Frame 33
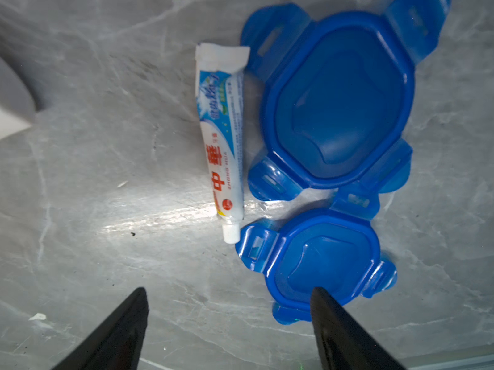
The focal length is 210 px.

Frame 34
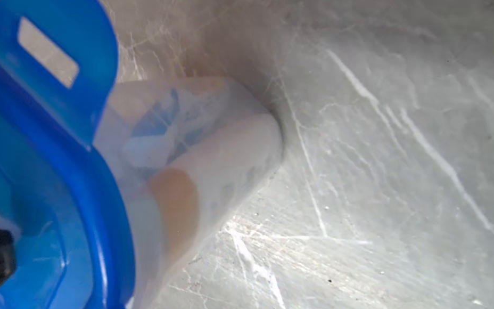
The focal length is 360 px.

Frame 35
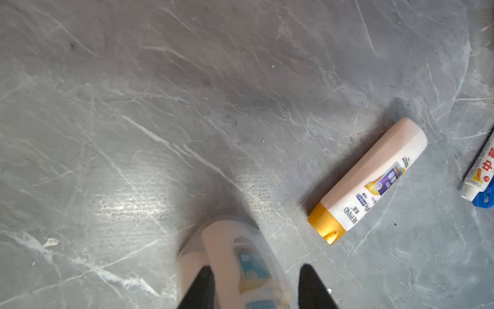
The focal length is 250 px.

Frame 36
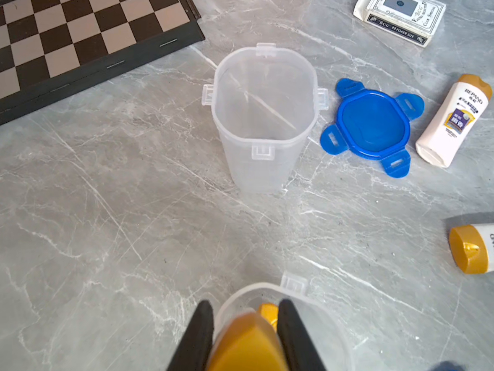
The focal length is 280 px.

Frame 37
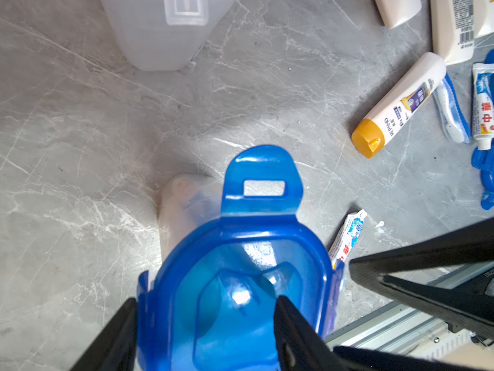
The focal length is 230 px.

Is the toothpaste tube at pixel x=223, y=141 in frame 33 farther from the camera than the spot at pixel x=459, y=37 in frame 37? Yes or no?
no
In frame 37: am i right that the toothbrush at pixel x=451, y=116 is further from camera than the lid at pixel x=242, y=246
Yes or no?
yes
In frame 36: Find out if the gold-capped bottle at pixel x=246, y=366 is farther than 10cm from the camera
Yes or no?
no
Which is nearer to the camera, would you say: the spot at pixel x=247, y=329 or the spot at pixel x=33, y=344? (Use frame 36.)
spot at pixel x=247, y=329
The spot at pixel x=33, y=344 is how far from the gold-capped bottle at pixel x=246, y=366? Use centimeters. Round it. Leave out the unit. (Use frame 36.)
31
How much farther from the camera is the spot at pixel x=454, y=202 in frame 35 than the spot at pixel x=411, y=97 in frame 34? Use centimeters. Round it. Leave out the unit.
11
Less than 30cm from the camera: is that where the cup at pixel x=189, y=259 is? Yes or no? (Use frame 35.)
yes
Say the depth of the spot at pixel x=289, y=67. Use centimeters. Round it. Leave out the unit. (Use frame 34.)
20
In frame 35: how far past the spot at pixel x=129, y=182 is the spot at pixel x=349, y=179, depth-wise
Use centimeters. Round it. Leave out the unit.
4
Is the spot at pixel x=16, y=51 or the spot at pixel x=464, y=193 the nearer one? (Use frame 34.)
spot at pixel x=16, y=51
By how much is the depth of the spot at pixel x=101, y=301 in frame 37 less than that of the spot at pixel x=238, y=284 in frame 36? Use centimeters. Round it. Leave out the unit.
8
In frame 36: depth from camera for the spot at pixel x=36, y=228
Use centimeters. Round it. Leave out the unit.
31
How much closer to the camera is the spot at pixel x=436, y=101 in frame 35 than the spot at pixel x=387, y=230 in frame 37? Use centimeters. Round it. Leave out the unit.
12
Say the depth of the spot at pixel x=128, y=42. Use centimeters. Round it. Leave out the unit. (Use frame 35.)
15
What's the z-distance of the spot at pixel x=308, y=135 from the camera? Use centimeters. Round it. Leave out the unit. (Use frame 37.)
27
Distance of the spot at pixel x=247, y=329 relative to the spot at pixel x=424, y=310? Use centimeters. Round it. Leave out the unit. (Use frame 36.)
28
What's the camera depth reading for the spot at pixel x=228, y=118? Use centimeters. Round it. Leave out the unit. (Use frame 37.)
23
